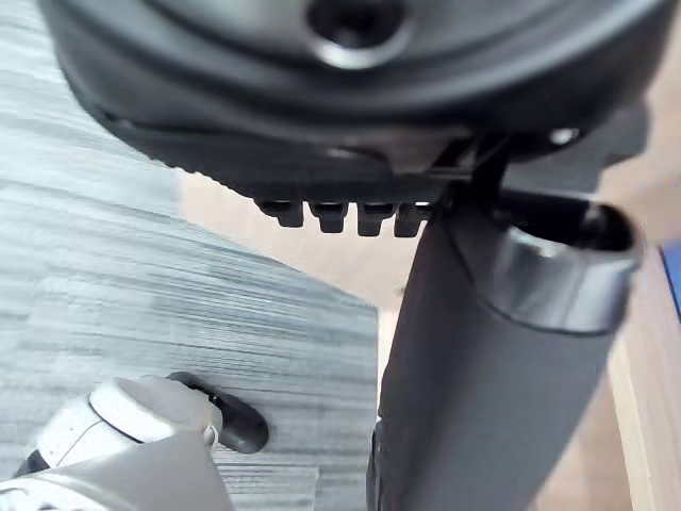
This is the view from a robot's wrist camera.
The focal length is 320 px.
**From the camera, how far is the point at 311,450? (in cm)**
57.8

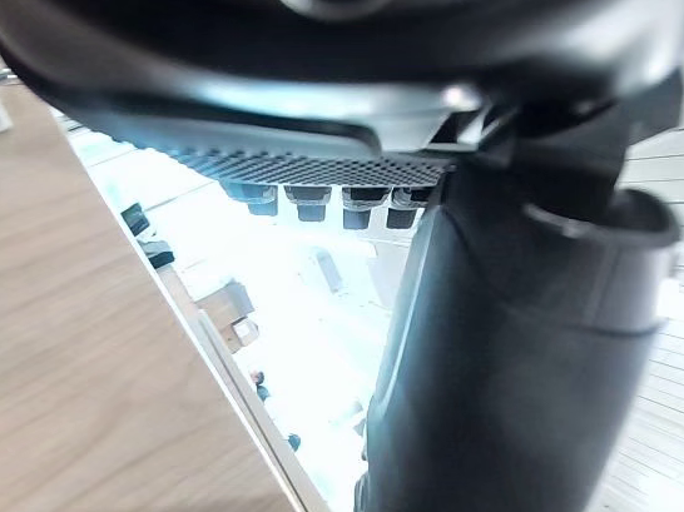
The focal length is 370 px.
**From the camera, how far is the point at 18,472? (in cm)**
15.5

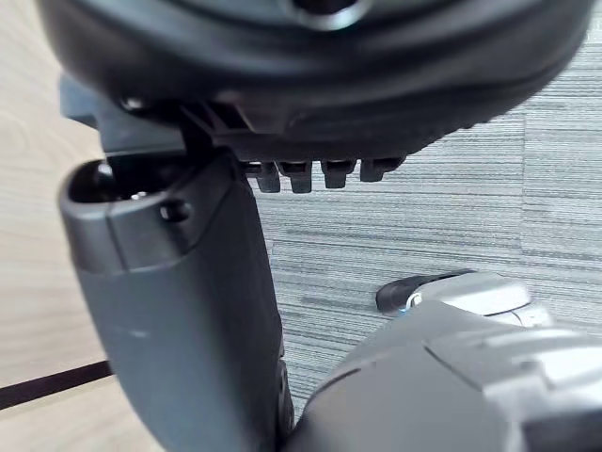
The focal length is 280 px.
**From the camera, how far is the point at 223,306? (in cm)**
6.2

